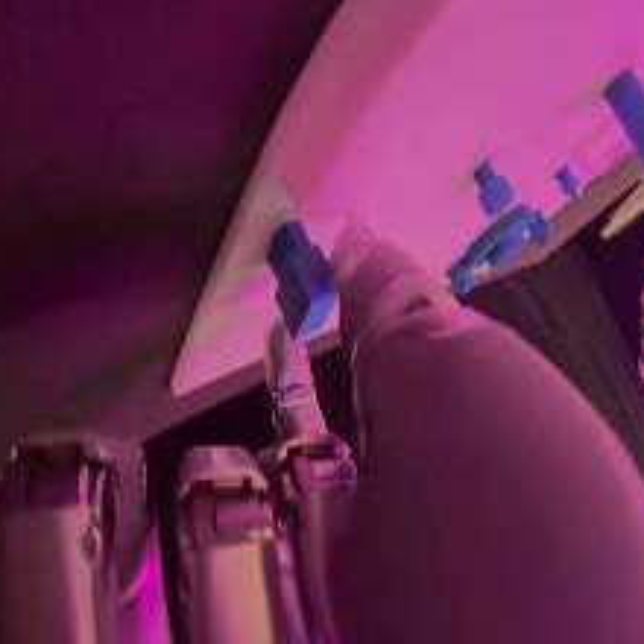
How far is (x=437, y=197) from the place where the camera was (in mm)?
143

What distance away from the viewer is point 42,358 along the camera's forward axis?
11.5cm

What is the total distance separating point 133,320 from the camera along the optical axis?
0.133 metres

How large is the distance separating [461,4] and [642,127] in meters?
0.112

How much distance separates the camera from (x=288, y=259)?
129 mm

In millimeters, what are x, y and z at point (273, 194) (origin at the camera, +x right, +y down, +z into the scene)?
(-15, -30, 117)

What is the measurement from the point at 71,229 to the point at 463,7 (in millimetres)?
97

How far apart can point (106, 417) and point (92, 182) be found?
0.378 ft

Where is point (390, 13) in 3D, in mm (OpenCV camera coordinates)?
(12, -53, 75)

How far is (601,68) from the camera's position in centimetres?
11.3

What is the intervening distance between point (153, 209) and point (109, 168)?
1.9 cm

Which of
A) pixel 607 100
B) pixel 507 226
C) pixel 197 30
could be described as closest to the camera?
pixel 197 30

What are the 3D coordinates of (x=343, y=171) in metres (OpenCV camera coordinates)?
(0.005, -0.031, 0.099)

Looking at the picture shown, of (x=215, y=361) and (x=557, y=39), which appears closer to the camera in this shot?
(x=557, y=39)

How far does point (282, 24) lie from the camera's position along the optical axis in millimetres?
80

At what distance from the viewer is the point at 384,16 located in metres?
0.076

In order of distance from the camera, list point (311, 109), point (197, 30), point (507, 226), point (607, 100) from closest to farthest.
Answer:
1. point (197, 30)
2. point (311, 109)
3. point (607, 100)
4. point (507, 226)

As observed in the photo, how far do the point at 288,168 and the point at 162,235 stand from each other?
39 millimetres

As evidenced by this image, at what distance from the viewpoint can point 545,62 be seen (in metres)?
0.098

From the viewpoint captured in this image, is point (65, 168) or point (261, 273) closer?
point (65, 168)

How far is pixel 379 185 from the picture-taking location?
114mm

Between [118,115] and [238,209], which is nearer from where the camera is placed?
[118,115]

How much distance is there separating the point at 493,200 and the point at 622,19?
6.9 cm
